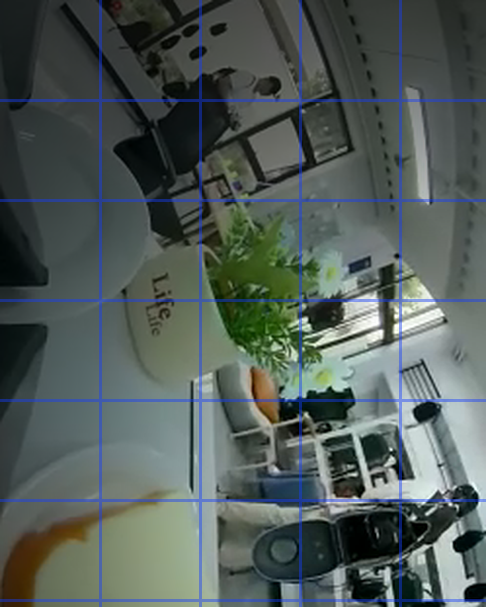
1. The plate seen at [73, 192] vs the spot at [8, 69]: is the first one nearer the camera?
No.
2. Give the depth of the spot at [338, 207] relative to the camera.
4406 mm, roughly.
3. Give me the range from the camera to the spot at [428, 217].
About 3481 mm from the camera.
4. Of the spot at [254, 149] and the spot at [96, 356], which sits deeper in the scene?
It would be the spot at [254, 149].
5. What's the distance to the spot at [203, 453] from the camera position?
282 mm from the camera.
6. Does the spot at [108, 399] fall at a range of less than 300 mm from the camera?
Yes.
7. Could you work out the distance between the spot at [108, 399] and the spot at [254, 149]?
4482 mm or so.
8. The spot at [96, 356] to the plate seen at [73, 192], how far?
111 mm
